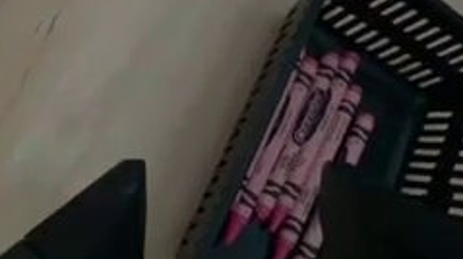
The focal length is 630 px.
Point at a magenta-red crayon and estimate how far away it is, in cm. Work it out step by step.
Pixel: (307, 115)
Endpoints: (258, 218), (337, 54)
Apparent size = √((337 - 258)² + (218 - 54)²) = 182 px
True size ≈ 8.5 cm
Depth = focal length · true size / apparent size = 630 · 8.5 / 182 = 29.4 cm
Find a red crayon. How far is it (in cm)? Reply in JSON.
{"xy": [363, 126], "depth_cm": 29.3}
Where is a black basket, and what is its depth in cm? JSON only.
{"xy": [444, 84], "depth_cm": 29.7}
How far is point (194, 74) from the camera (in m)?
0.276
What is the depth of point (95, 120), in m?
0.258
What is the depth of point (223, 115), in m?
0.279
